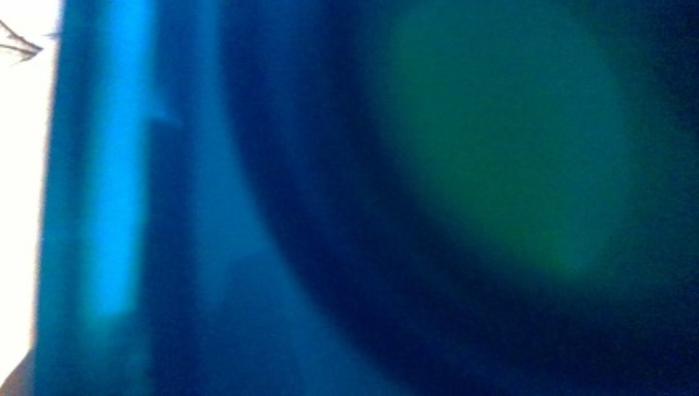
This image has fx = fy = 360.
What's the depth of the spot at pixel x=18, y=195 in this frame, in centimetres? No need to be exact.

approximately 26 cm

